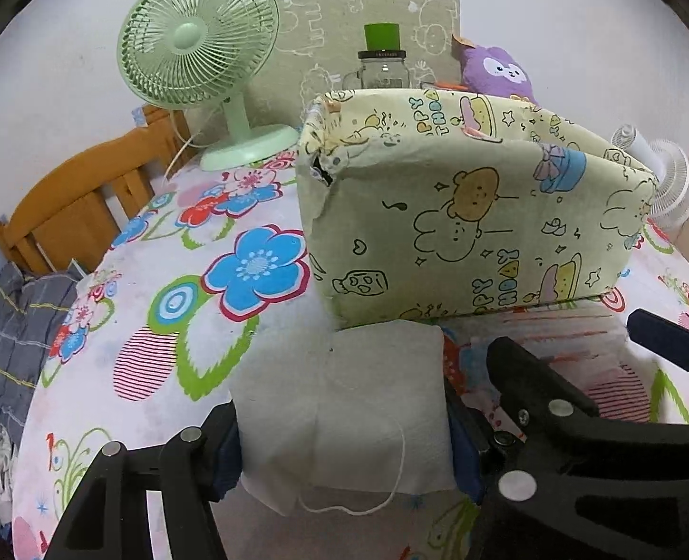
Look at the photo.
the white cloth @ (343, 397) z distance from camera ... 9.0 cm
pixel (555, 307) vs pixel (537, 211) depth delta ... 4.7 cm
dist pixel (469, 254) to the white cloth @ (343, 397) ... 7.7 cm
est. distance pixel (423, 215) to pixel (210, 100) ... 35.9 cm
